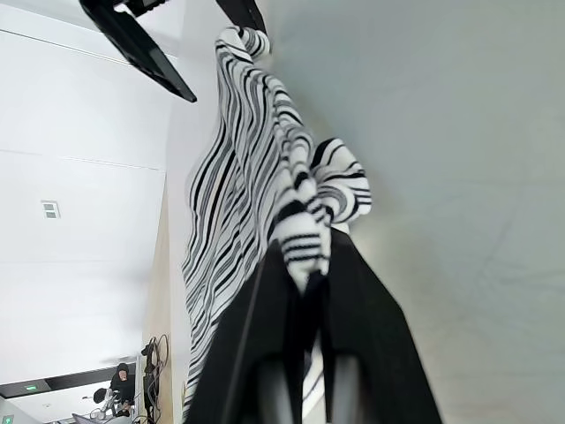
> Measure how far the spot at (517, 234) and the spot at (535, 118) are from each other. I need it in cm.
around 3.5 cm
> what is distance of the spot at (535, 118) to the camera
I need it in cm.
around 7.8 cm
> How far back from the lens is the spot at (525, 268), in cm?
around 7.6 cm
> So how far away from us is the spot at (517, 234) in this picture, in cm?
around 7.7 cm
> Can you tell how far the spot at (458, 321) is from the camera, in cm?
around 8.5 cm
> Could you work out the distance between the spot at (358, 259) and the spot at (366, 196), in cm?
around 3.6 cm
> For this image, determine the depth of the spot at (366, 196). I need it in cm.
around 9.6 cm
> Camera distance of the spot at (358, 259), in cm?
around 6.7 cm
